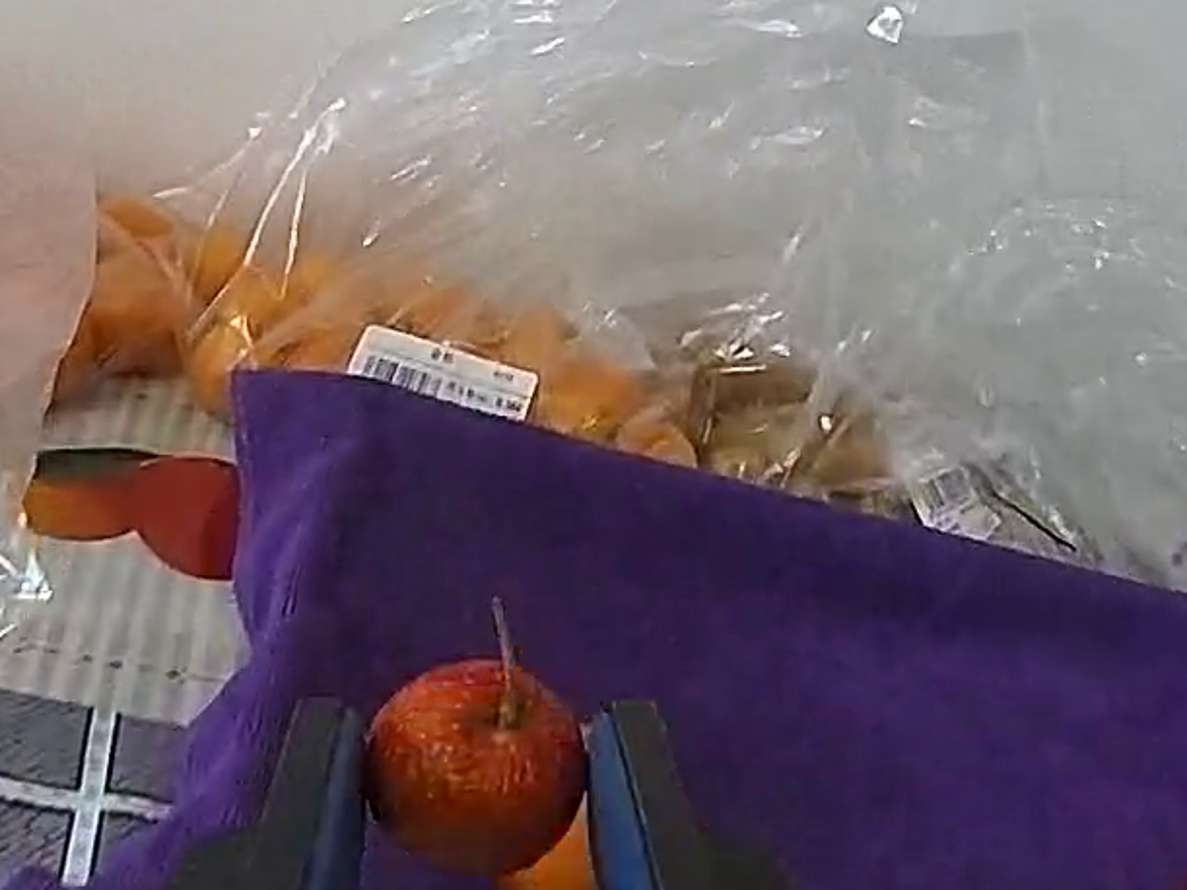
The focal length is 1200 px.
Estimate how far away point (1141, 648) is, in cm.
34.5
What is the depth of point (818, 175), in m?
0.406
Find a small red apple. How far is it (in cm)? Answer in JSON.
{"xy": [471, 764], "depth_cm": 11.6}
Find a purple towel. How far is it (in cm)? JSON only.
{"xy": [881, 696], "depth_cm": 32.4}
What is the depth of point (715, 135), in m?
0.395
